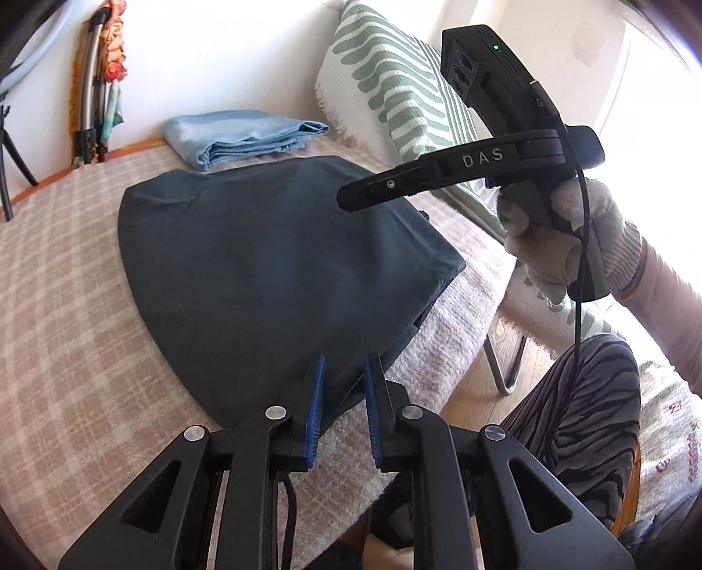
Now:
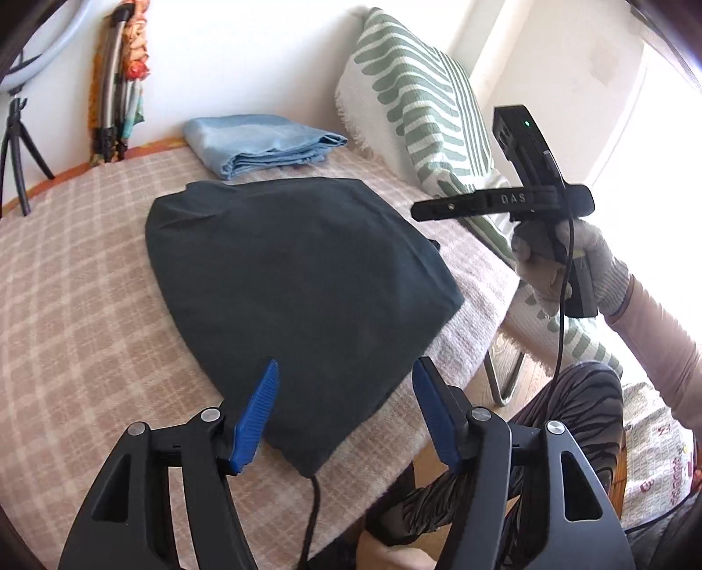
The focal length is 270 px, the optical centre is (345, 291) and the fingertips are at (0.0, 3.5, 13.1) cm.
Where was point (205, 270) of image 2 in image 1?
[173, 253]
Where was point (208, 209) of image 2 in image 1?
[179, 195]
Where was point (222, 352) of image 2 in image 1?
[187, 337]
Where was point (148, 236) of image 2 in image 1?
[119, 226]
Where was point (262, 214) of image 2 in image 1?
[235, 195]
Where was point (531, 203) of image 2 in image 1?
[514, 160]
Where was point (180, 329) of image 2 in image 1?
[143, 317]
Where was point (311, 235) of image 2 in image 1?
[286, 213]
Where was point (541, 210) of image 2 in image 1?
[533, 169]
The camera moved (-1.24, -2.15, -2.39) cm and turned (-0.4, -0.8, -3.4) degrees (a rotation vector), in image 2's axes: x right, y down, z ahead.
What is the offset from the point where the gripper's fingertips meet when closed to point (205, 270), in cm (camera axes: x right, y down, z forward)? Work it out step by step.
Match in image 1: (173, 253)
Lens distortion: too large to triangulate
Depth ~ 20.2 cm
Right of the camera ~ -11.6 cm
Down from the camera ~ -1.7 cm
Offset = (right, down, depth) - fingertips = (-11.6, -1.7, 20.2) - (0.0, 3.5, 13.1) = (-11.6, -5.2, 7.1) cm
Is that point where the fingertips would close? no
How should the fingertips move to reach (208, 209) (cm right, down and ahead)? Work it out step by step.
Match in image 1: (179, 195)
Lens distortion: too large to triangulate
Depth ~ 22.9 cm
Right of the camera ~ -13.3 cm
Down from the camera ~ -7.9 cm
Offset = (right, down, depth) - fingertips = (-13.3, -7.9, 22.9) - (0.0, 3.5, 13.1) = (-13.3, -11.4, 9.8) cm
Is that point where the fingertips would close? no
